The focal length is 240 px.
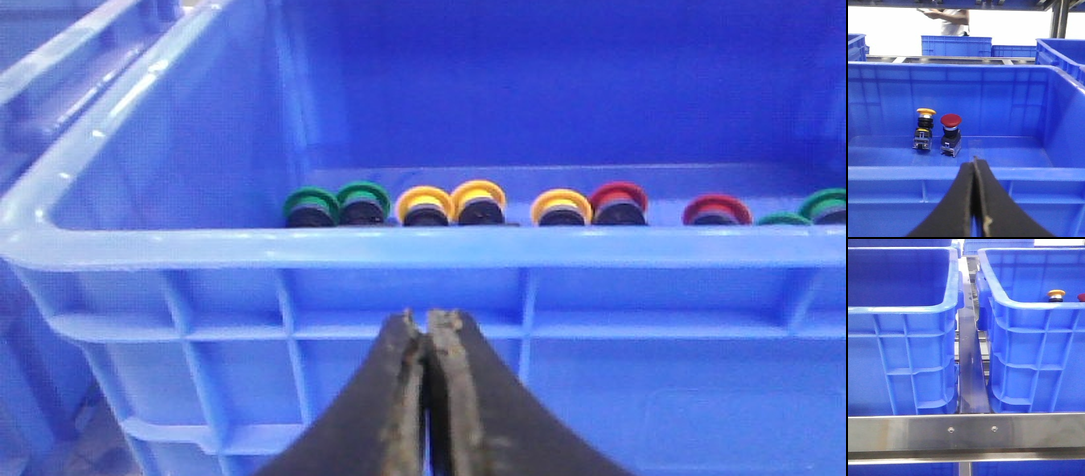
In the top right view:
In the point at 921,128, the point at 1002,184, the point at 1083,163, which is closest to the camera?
the point at 1002,184

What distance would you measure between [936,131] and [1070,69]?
295 mm

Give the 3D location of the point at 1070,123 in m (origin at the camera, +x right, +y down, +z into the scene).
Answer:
(0.165, 0.007, 0.381)

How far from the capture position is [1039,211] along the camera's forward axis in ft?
0.67

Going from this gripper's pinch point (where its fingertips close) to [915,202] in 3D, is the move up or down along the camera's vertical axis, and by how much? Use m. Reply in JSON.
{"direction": "down", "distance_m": 0.037}

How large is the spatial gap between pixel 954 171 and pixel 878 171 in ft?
0.18

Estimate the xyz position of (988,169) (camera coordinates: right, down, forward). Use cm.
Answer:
(0.9, 2.1, 10.3)

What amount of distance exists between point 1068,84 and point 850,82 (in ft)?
1.30

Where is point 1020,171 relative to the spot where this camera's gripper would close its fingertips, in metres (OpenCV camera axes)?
(0.038, 0.011, 0.066)

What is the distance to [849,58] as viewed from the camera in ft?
1.75

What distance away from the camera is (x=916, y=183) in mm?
188

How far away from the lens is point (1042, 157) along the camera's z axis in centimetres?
47.0

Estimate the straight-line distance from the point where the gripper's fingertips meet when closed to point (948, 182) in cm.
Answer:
7.5

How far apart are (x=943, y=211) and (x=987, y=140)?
45.2 cm

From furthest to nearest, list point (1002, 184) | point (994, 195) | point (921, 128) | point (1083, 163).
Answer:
point (921, 128) → point (1083, 163) → point (1002, 184) → point (994, 195)

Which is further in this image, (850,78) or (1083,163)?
(850,78)

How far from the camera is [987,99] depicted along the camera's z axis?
49.4cm

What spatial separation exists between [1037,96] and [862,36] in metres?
0.47

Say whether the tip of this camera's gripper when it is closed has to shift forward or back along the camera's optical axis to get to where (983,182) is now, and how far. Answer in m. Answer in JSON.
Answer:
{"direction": "back", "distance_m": 0.026}

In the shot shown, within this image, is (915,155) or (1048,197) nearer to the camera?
(1048,197)

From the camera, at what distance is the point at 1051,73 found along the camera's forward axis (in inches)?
18.18

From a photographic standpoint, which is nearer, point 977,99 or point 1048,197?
point 1048,197

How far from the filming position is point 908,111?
50.0 centimetres

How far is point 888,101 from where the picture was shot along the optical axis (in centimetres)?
49.0

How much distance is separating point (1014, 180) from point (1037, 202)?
1.23 inches

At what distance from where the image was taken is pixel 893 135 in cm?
52.4

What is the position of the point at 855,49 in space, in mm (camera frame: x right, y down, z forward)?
(-260, -163, 576)
